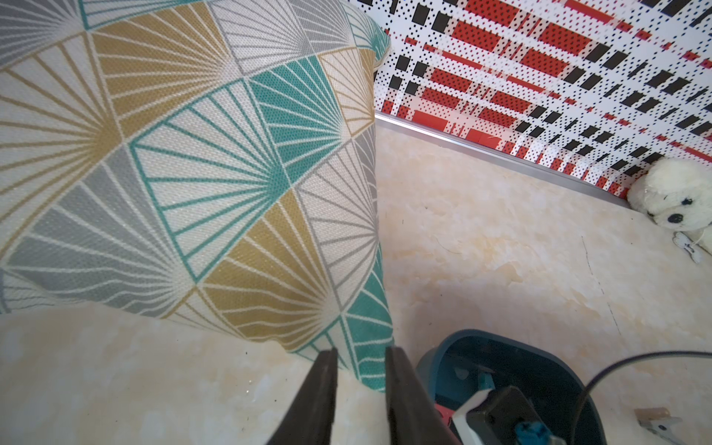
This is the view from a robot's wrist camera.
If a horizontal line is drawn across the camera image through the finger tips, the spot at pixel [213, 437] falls below it.
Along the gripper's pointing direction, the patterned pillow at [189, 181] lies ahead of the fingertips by 0.063 m.
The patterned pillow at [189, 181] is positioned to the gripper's left.
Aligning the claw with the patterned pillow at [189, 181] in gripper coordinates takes 0.089 m left and 0.046 m up.
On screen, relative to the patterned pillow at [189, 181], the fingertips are lower.
